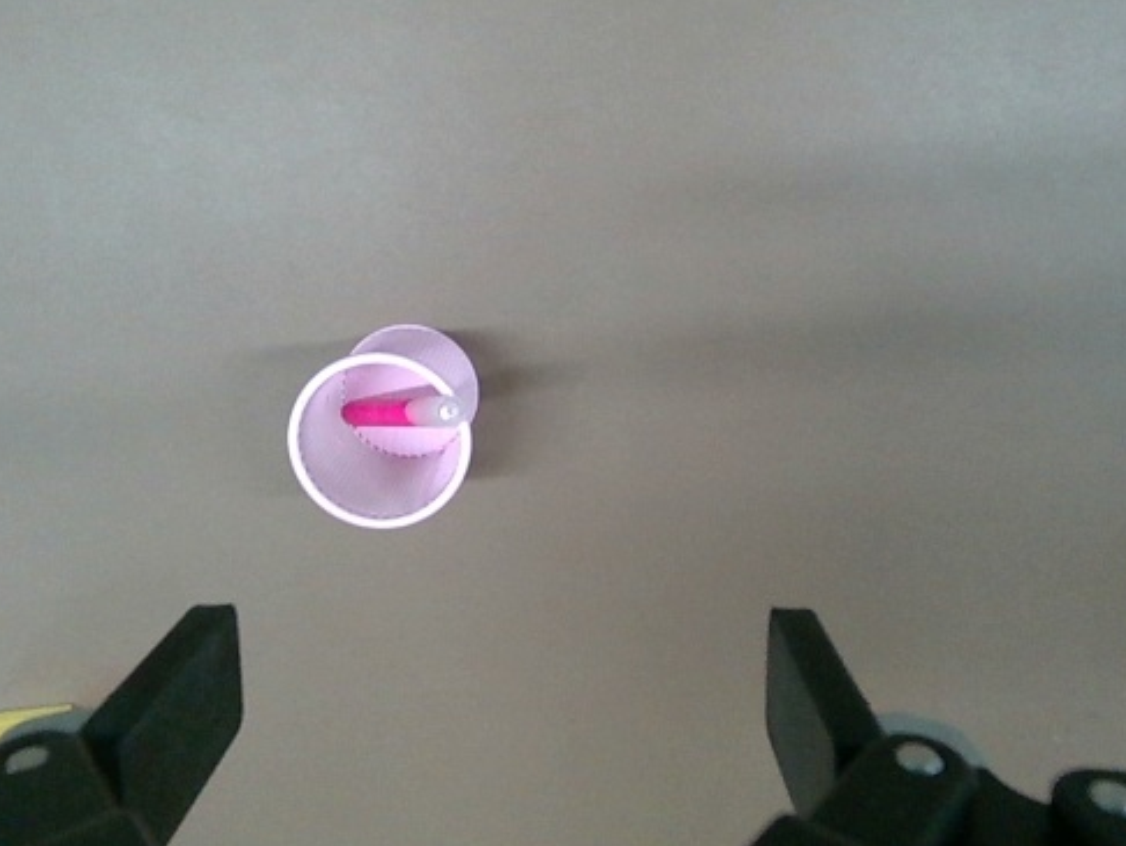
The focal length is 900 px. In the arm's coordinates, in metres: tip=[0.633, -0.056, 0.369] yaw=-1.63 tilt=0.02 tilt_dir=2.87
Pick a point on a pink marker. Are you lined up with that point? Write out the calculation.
Pink marker: at (429, 411)
Where the gripper would land: (548, 359)
Offset right in the image ≈ -0.056 m
Offset up in the image ≈ -0.009 m
Image right, in the arm's axes = (cos(yaw), sin(yaw)) = (cos(-1.63), sin(-1.63)) = (-0.059, -0.998)
Image up, in the arm's axes = (-sin(yaw), cos(yaw)) = (0.998, -0.059)
Move = offset right · image right + offset up · image up = -0.056 · (-0.059, -0.998) + (-0.009) · (0.998, -0.059) = (-0.006, 0.056) m
New position = tip + move = (0.633, -0.056) + (-0.006, 0.056) = (0.627, 0.000) m
Length of the move = √((-0.006)² + 0.056²) = 0.056 m
Lined up (within 0.02 m)? 0.056 ≥ 0.02, so no
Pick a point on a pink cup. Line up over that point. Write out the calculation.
Pink cup: at (374, 476)
Where the gripper would land: (548, 359)
Offset right in the image ≈ -0.099 m
Offset up in the image ≈ -0.059 m
Image right, in the arm's axes = (cos(yaw), sin(yaw)) = (cos(-1.63), sin(-1.63)) = (-0.059, -0.998)
Image up, in the arm's axes = (-sin(yaw), cos(yaw)) = (0.998, -0.059)
Move = offset right · image right + offset up · image up = -0.099 · (-0.059, -0.998) + (-0.059) · (0.998, -0.059) = (-0.053, 0.102) m
New position = tip + move = (0.633, -0.056) + (-0.053, 0.102) = (0.580, 0.046) m
Length of the move = √((-0.053)² + 0.102²) = 0.115 m
Lined up already (within 0.02 m)? 0.115 ≥ 0.02, so no
